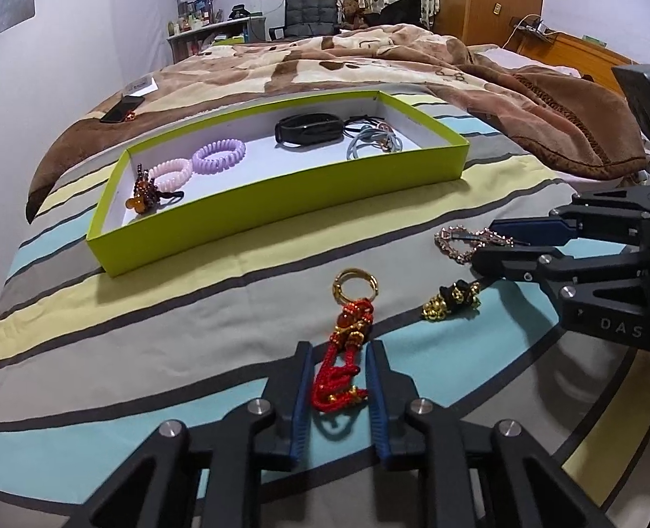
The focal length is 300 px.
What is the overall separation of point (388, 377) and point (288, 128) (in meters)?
0.223

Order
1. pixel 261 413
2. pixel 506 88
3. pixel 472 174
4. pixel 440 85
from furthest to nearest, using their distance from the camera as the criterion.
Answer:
pixel 506 88
pixel 440 85
pixel 472 174
pixel 261 413

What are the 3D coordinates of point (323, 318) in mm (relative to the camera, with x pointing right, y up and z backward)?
(-1, -25, -137)

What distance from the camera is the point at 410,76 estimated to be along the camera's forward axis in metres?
0.660

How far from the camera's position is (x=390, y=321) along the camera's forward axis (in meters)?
0.135

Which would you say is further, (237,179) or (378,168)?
(237,179)

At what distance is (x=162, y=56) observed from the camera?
1.639 m

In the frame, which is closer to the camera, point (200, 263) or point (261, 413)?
point (261, 413)

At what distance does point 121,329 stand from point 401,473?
15.6 centimetres

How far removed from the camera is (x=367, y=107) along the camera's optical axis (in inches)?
11.54

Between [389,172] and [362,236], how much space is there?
52mm

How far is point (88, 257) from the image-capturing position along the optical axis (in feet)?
0.566

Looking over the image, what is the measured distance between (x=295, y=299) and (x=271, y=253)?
0.035 meters

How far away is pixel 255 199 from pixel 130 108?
800 millimetres

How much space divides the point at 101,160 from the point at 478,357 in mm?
450

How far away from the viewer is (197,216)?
0.156m

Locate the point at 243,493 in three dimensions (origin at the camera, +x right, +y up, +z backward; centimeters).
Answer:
(-1.8, -4.8, -4.6)

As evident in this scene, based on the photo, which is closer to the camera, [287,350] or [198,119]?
[287,350]

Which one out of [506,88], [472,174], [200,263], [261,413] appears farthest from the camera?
[506,88]

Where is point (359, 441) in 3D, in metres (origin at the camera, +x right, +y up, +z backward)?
(0.013, -0.068, -0.098)

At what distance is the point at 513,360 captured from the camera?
4.55 inches

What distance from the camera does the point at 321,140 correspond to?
252 mm

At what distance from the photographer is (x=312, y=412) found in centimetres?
10.6
